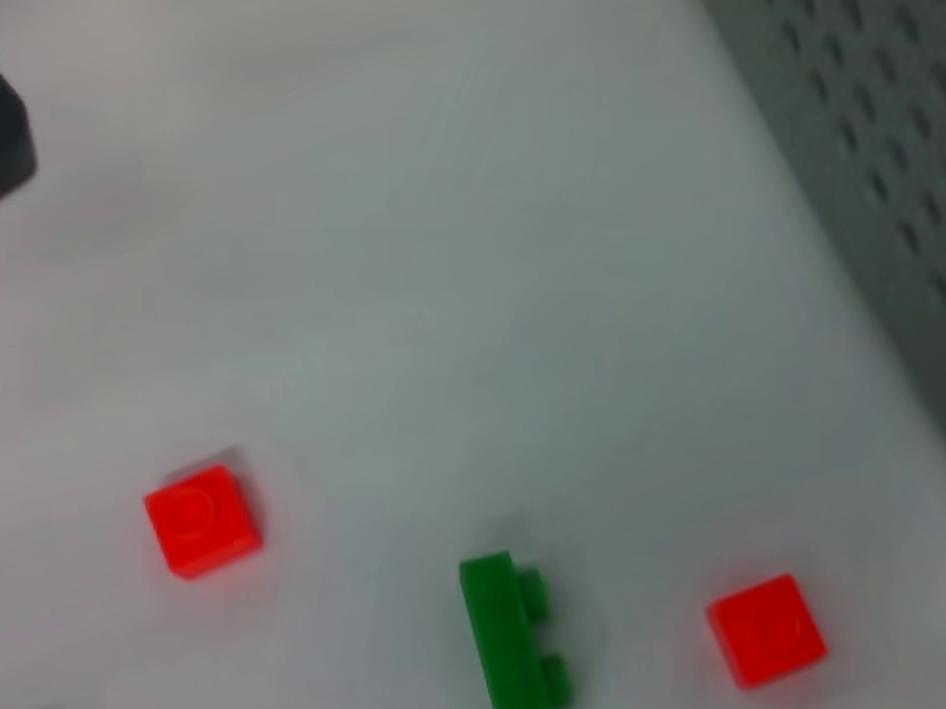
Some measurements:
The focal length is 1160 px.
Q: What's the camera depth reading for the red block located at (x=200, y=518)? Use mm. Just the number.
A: 211
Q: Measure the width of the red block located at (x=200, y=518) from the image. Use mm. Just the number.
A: 16
